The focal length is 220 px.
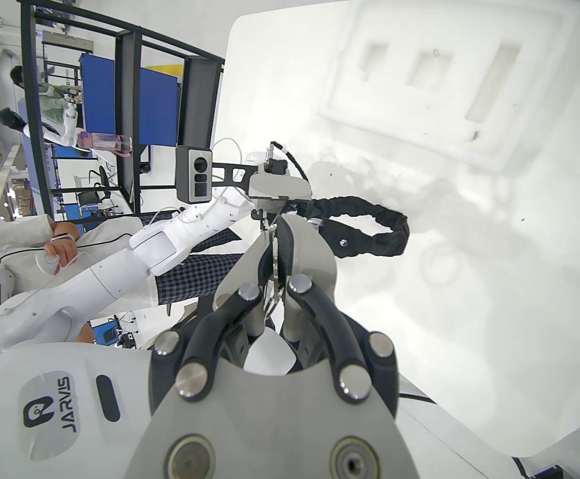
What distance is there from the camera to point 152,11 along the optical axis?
7.188 feet

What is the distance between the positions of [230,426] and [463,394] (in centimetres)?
49.4

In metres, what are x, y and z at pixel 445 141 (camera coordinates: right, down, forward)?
(0.229, -0.124, 0.285)

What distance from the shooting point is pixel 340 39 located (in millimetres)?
355

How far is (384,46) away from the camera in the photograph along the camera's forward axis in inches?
12.53

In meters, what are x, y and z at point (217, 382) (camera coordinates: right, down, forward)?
(-0.018, 0.042, 0.059)

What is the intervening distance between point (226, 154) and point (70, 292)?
529 millimetres

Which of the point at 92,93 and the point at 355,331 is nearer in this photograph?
the point at 355,331

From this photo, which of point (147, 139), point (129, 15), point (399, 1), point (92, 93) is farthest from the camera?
point (129, 15)

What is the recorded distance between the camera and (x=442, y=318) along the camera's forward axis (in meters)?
0.349

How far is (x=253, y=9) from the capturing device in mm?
1274

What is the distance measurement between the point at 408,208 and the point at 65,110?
10.092 ft

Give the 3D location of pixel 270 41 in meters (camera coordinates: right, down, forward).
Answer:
(-0.028, -0.464, 0.505)

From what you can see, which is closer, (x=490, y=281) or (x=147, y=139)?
(x=490, y=281)

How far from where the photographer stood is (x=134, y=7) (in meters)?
2.526

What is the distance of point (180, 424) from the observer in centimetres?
5.0

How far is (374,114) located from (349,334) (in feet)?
1.242

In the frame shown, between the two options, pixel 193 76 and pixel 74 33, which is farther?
pixel 74 33

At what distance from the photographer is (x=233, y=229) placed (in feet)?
2.418

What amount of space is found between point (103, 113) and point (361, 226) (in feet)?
6.488

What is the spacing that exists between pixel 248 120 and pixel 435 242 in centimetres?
54.8

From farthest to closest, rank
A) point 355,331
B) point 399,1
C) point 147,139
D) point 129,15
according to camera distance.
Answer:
point 129,15 → point 147,139 → point 399,1 → point 355,331

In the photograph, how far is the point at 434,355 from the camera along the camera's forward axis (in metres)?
0.364
